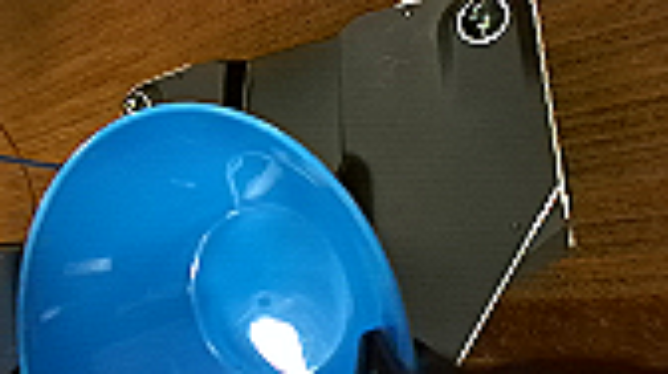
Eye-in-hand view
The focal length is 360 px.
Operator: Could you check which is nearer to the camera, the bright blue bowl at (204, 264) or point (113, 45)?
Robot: Looks like the bright blue bowl at (204, 264).
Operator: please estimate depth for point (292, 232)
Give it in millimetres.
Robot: Approximately 166 mm.
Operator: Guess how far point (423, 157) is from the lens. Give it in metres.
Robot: The depth is 0.415 m.
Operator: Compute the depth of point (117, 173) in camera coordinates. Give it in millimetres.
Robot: I'd estimate 154 mm.
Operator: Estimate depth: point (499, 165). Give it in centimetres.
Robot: It's roughly 38.0 cm from the lens.
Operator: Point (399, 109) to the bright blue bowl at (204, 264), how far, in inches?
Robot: 12.6 in
